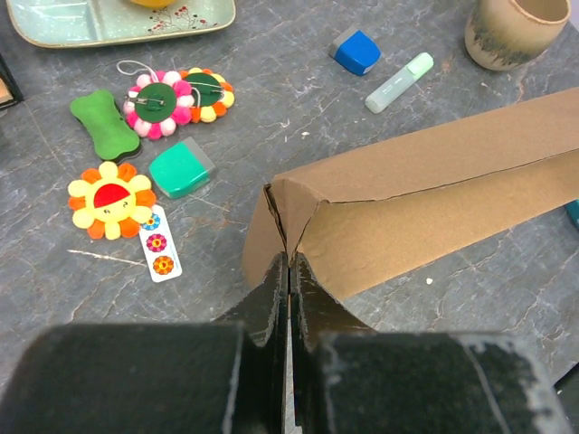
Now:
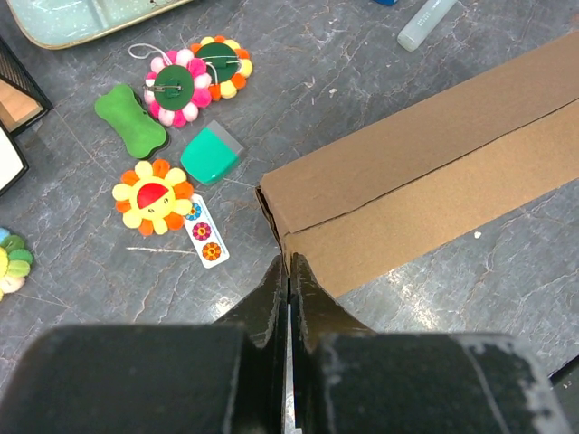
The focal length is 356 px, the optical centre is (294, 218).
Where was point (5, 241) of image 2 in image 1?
out of view
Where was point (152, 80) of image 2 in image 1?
[135, 93]
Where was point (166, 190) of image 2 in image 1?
[128, 194]
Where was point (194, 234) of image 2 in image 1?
[148, 245]
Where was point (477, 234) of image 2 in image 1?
[428, 280]
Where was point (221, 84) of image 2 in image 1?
[202, 108]
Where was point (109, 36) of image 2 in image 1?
[100, 49]
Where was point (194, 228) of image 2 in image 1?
[150, 238]
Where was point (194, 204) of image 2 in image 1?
[153, 215]
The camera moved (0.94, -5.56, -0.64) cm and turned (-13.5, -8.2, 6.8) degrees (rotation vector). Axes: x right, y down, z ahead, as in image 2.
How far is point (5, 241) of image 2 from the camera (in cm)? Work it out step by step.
Same point in image 1: out of view, so can't triangulate
Depth by eye ≈ 32.4 cm
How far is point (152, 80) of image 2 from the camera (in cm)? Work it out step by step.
Same point in image 1: (135, 93)
Lens distortion: small
Without the rotation = (135, 93) rotated by (13.5, 8.2, -6.8) degrees = (160, 18)
Disparity in y = 18 - 80 = -62 px
Pixels from centre = 18 - 218 = -200 px
Depth = (focal length × move down - pixels from centre × move ahead) / disparity = (356 × (-5.56) - (-200) × (-0.64)) / (-62) = (-1979.36 - 128) / (-62) = -2107.36 / (-62) = 34.0 cm
